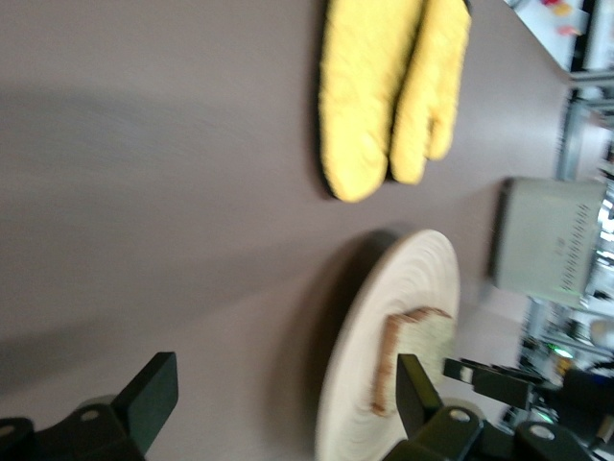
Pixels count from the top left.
Prompt: Need depth of the surface at (366, 343) from the camera.
1: 9.2 cm 2: 14.8 cm 3: 23.7 cm 4: 38.0 cm
Response: 4

Prompt: How much is the distance from the surface at (366, 343) to the surface at (72, 160)?
1: 18.6 cm 2: 30.7 cm
Response: 2

Prompt: Is the surface at (484, 77) in front of the surface at (539, 395), as seen from the camera?
1: Yes 2: No
Response: 2

Prompt: Compare the depth of the surface at (72, 160) and the surface at (177, 246); which is closer to the camera?
1: the surface at (72, 160) 2: the surface at (177, 246)
Response: 1

Prompt: What's the depth to the surface at (309, 109)?
1: 27.5 cm 2: 126.5 cm 3: 271.4 cm 4: 59.0 cm
Response: 1

